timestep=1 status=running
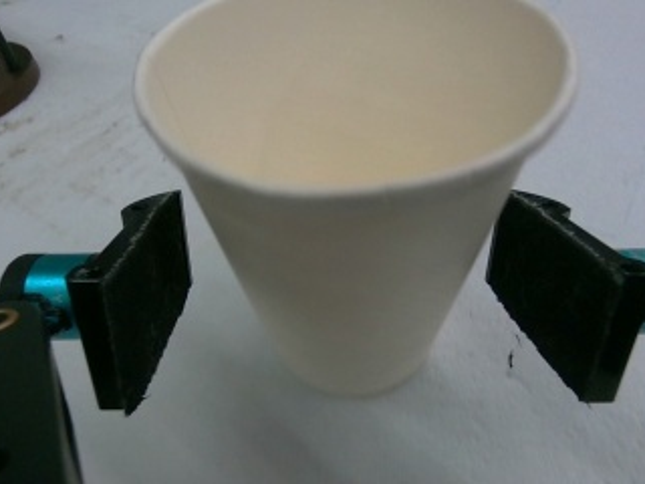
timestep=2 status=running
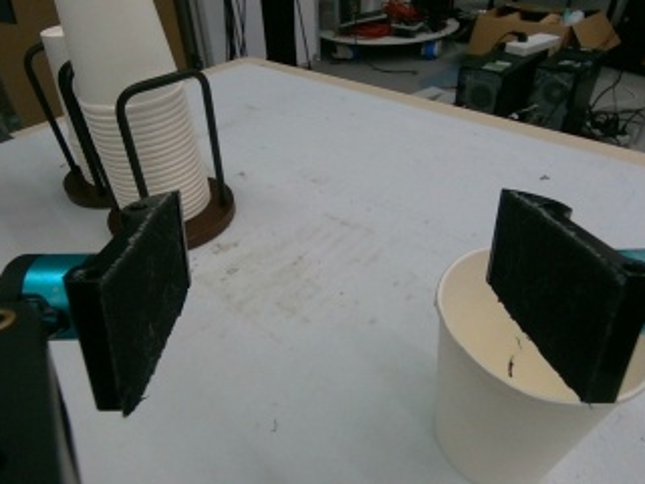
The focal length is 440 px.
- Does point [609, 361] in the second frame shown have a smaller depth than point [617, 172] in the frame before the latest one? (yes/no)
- yes
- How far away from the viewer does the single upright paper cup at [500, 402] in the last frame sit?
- 15.1 cm
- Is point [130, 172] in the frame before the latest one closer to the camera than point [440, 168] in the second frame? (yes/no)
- yes
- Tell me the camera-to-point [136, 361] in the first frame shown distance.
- 7.8 cm
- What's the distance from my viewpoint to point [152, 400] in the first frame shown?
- 12.9 cm
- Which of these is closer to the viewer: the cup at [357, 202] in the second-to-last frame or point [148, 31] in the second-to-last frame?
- the cup at [357, 202] in the second-to-last frame
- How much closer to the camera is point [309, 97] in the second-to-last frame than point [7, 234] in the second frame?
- 26.8 cm
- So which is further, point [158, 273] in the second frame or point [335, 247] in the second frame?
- point [335, 247] in the second frame
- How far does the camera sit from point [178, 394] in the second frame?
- 24.2 cm
